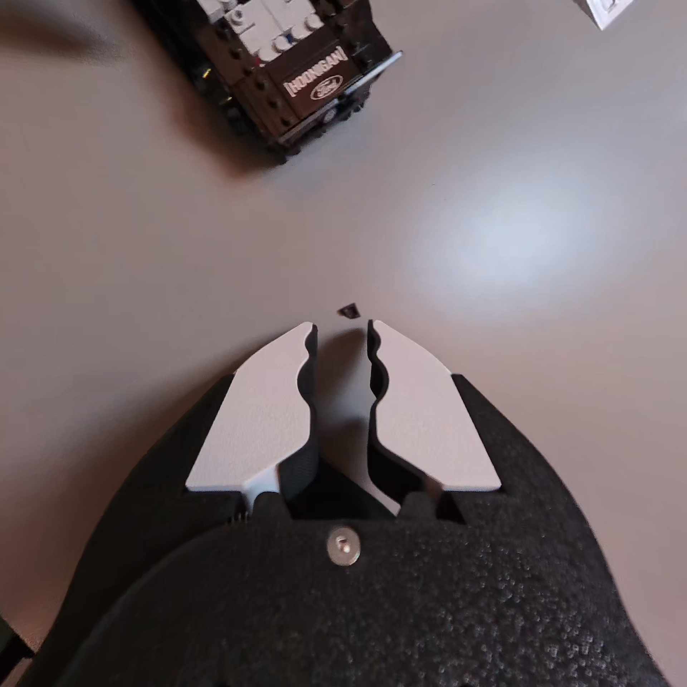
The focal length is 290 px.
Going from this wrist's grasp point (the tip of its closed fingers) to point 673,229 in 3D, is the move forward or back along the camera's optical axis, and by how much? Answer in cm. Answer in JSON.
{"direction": "forward", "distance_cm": 2.5}

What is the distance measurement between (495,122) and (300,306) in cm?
14.3

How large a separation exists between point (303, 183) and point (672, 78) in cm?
21.9

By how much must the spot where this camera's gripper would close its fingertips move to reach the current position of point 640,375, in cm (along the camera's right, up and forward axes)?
(17.7, -2.7, 2.7)

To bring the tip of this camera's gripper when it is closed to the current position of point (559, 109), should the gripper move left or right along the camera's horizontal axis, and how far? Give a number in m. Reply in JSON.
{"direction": "right", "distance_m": 0.118}

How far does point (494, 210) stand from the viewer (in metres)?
0.16

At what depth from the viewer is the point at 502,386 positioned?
0.16 metres

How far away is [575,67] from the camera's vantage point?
15.6 centimetres

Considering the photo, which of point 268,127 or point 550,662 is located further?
point 268,127

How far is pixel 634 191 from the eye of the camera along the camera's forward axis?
16.5 centimetres

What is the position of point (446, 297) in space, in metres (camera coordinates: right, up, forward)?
(0.056, 0.025, 0.156)

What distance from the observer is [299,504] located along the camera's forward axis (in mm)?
135

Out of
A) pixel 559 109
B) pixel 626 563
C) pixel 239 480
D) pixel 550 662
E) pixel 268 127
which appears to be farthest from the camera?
pixel 626 563

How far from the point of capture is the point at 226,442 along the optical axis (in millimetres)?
72

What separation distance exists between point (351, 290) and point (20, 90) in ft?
0.56

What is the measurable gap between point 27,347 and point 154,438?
0.232ft

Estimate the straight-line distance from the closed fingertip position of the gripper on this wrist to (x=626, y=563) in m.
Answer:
0.23

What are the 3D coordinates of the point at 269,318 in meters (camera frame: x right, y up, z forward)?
(-0.037, 0.012, 0.147)

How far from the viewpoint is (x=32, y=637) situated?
0.14m

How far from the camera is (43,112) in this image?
13.0 centimetres

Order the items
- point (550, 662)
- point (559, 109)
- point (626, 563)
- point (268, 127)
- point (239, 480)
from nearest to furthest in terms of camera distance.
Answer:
point (550, 662) → point (239, 480) → point (268, 127) → point (559, 109) → point (626, 563)

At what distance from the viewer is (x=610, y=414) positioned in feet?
0.56

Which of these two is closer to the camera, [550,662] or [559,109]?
[550,662]

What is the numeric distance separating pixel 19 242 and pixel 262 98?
0.418 feet

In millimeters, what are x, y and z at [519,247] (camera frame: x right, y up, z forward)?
(97, 53, 159)

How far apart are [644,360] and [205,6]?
0.908 feet
